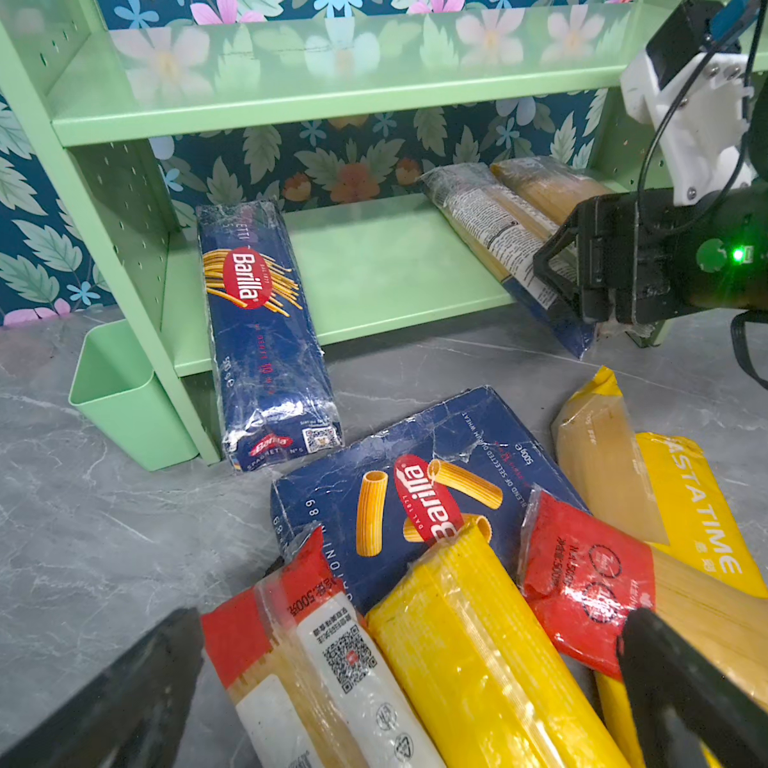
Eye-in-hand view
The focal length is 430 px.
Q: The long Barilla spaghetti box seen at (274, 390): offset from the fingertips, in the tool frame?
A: 0.075 m to the left, 0.022 m down, 0.155 m forward
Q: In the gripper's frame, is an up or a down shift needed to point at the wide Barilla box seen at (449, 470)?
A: down
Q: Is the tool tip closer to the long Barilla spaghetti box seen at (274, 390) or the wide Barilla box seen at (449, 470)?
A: long Barilla spaghetti box
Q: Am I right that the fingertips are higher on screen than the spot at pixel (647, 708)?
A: yes
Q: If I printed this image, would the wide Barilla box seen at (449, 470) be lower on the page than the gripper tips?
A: no
